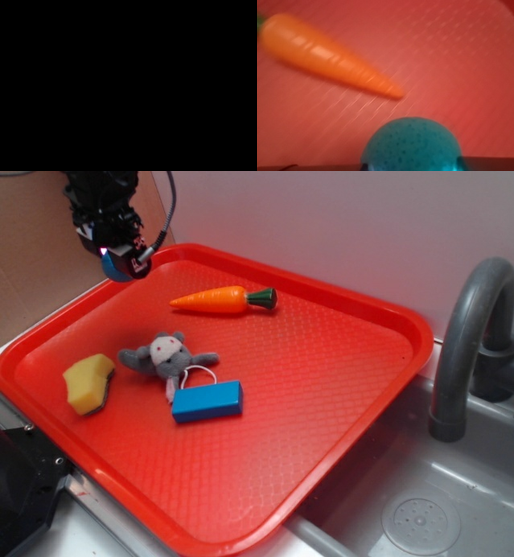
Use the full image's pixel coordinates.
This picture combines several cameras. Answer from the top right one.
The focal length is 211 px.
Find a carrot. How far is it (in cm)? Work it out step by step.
Position in the image: (323, 54)
Endpoints: (300, 69), (321, 32)
Size in the image = √((321 - 300)² + (69 - 32)²) = 43 px
Physical size ≈ 2.9 cm
Depth = focal length · physical size / size in the image = 211 · 2.9 / 43 = 14.2 cm
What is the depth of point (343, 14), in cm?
15.9
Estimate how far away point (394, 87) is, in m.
0.153
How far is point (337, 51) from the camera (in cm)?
13.9
